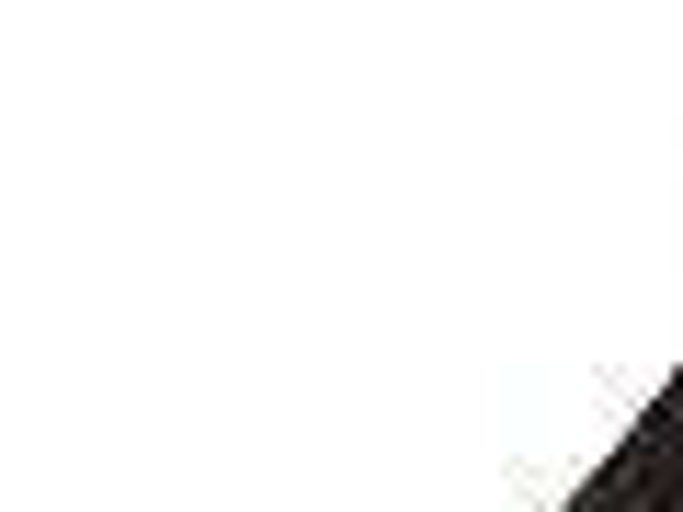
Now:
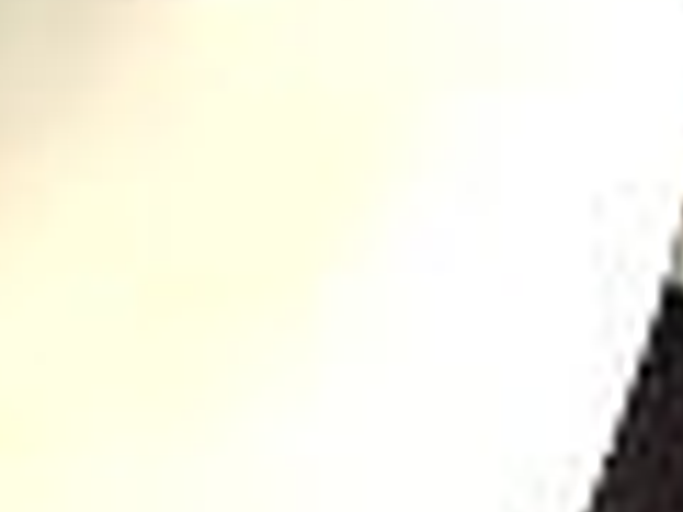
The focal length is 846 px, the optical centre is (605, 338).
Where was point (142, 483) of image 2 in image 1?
[543, 141]
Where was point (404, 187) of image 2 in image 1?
out of view
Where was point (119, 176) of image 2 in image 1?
out of view
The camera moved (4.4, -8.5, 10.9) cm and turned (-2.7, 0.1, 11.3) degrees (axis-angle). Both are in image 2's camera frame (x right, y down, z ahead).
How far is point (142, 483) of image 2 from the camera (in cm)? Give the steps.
Same point in image 1: (543, 141)
Lens distortion: too large to triangulate
Estimated depth ≈ 12.3 cm
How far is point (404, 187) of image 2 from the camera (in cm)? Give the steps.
Same point in image 1: out of view, so can't triangulate
Estimated depth ≈ 13.7 cm
